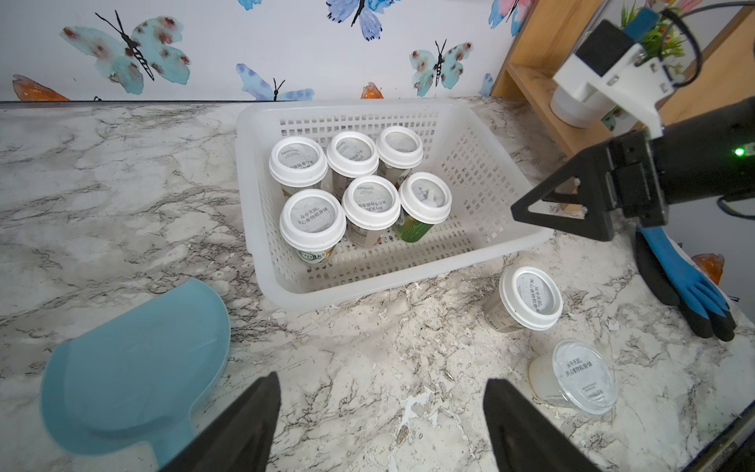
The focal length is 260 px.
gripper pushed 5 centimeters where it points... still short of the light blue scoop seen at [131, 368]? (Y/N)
Y

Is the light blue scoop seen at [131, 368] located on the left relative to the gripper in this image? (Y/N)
Y

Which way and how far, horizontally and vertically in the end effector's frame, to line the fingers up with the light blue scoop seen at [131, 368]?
left by 24.5 centimeters and down by 13.2 centimeters

